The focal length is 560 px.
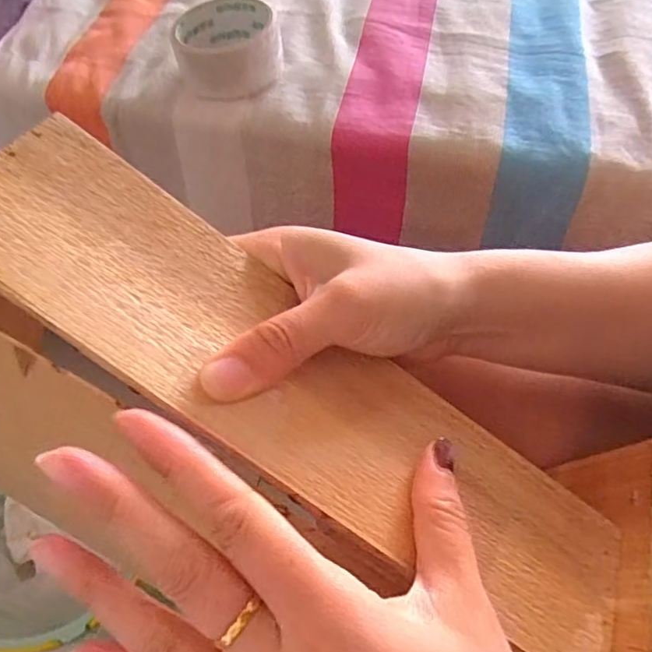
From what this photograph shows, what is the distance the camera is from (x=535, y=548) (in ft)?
0.769

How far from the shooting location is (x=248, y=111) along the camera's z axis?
44.3cm

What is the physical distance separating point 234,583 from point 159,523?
2.8 centimetres

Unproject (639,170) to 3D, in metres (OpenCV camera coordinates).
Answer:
(0.214, -0.106, 0.393)

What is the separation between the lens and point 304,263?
22.5cm

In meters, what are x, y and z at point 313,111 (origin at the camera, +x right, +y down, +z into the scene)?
(-0.010, -0.169, 0.439)

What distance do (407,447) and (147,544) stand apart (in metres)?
0.106

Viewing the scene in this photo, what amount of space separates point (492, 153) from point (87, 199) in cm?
30.4

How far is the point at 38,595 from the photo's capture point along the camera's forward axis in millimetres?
549

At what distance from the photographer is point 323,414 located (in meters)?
0.216

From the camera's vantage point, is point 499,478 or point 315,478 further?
point 499,478

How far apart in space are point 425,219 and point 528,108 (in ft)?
0.359

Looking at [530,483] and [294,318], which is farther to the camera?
[530,483]

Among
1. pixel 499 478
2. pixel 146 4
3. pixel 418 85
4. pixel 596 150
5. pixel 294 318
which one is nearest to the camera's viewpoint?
pixel 294 318

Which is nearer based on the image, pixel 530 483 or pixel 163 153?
pixel 530 483

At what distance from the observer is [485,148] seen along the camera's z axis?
1.349 ft

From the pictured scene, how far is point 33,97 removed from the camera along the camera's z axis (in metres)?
0.480

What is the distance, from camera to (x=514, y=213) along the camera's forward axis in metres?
0.428

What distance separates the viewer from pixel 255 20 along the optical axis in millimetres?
465

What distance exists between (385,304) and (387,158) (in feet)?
0.841

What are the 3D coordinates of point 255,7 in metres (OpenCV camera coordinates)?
(-0.059, -0.263, 0.454)

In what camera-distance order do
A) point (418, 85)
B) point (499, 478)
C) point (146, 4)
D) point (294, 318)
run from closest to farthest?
point (294, 318), point (499, 478), point (418, 85), point (146, 4)

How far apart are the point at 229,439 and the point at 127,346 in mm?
48
